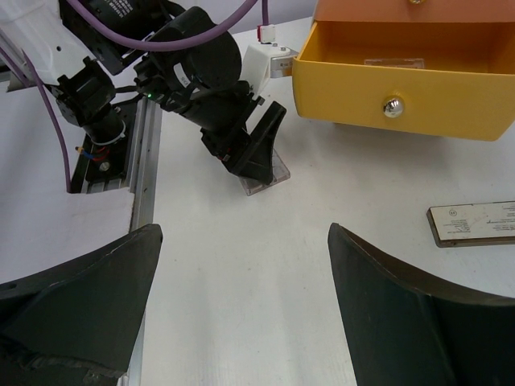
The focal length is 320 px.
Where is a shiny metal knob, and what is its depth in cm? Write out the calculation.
Pixel: (394, 104)
Edges: (383, 107), (403, 107)
Size in the image = 403 - 383 = 20 px
True size: about 1.9 cm
Distance from the camera = focal length * true size / size in the image = 320 * 1.9 / 20 = 30.4 cm
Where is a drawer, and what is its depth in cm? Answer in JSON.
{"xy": [460, 96], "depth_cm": 29.8}
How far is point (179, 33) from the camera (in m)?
0.256
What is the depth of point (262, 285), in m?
0.381
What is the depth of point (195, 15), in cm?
26.3
